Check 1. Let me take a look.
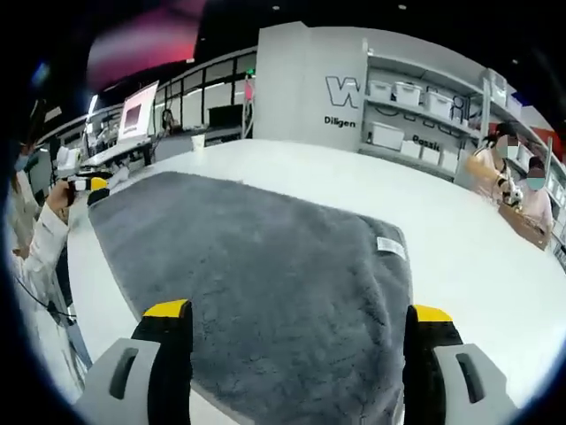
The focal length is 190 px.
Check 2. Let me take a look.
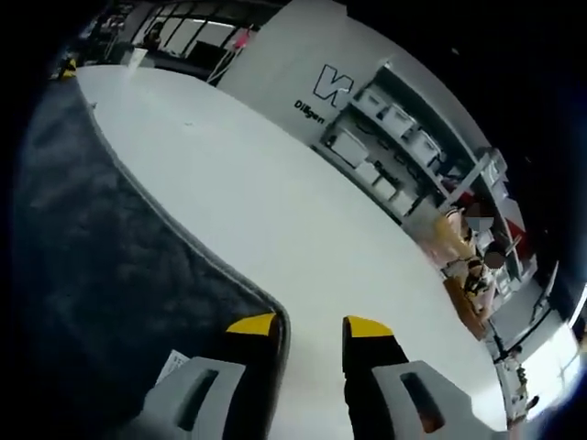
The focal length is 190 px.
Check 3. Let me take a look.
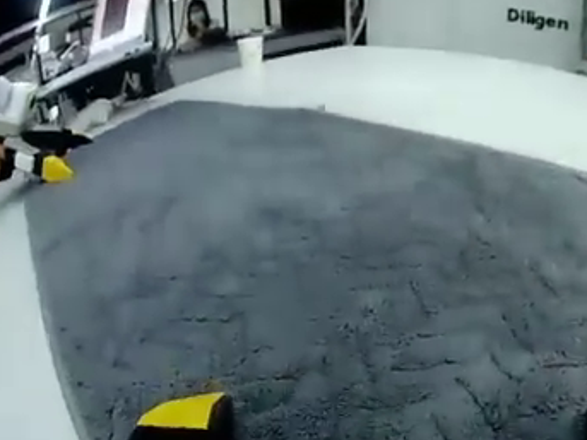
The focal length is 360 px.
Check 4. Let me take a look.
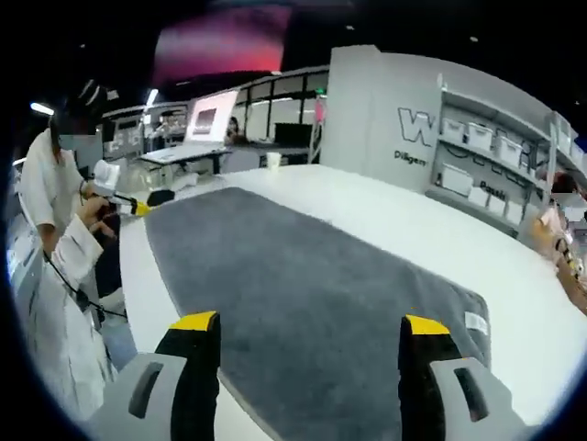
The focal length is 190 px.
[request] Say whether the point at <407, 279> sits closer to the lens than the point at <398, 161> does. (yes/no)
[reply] yes
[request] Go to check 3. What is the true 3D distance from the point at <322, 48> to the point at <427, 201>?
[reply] 2.80 meters
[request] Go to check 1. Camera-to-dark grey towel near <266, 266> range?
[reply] 0.21 meters
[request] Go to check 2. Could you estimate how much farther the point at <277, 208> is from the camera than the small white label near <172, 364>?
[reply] 0.18 meters
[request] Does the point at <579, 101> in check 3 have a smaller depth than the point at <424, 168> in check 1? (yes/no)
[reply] yes
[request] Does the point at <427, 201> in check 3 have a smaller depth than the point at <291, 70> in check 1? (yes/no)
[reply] yes
